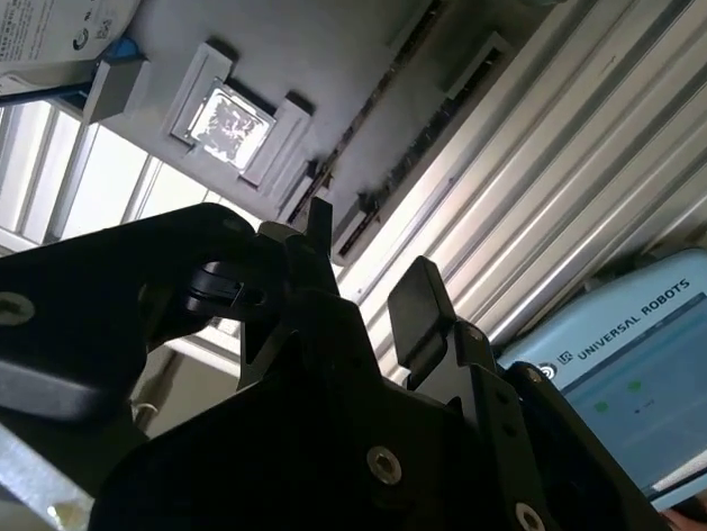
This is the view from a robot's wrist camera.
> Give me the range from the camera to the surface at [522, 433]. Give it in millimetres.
83 mm
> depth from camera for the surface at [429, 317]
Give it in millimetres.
129 mm
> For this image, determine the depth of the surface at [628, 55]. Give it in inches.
9.4 in
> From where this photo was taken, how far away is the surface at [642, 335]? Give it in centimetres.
29.5 cm
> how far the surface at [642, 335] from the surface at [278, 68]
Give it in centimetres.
28.4 cm
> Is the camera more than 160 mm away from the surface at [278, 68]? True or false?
True
